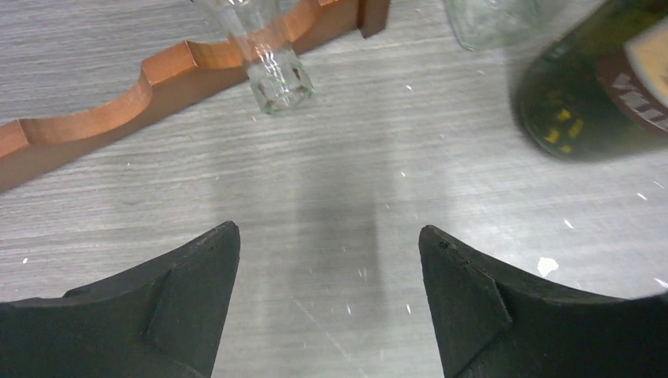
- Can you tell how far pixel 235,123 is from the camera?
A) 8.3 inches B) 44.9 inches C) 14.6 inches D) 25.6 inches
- A
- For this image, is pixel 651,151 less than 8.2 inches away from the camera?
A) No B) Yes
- B
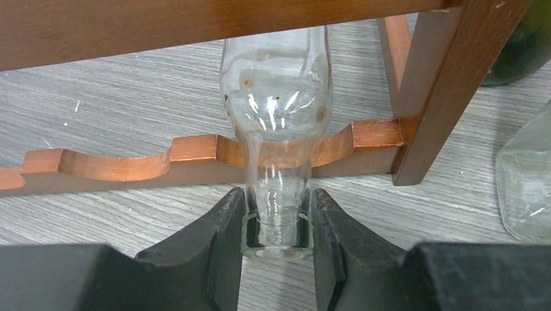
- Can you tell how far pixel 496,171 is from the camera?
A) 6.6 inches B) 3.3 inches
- A
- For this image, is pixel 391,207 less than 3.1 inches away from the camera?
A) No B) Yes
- A
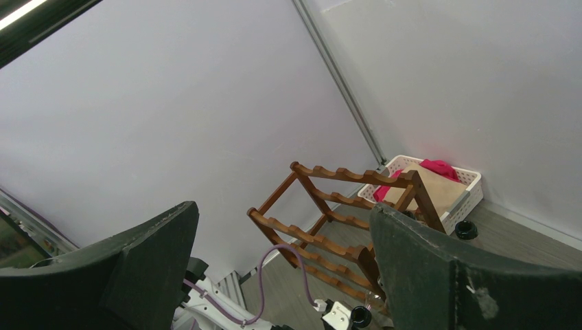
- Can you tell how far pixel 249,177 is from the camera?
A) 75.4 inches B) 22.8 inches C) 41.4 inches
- C
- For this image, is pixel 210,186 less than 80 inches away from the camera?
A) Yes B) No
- A
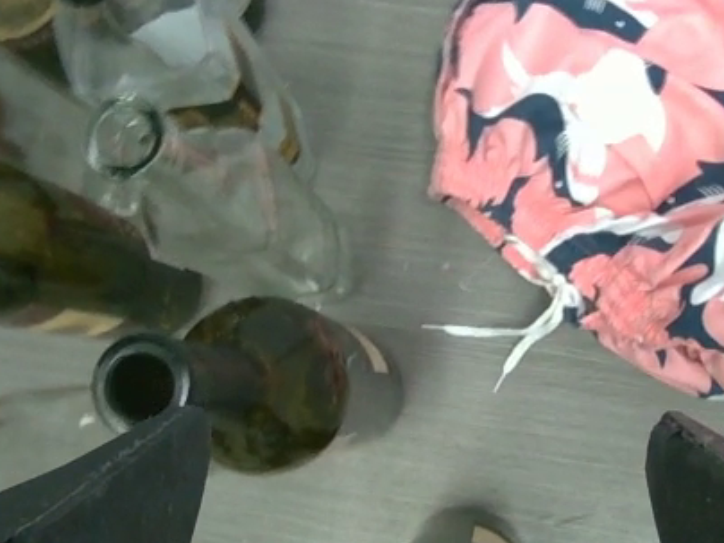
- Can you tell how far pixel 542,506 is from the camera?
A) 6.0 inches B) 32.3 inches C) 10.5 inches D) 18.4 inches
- D
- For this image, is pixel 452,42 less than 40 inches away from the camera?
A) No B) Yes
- B
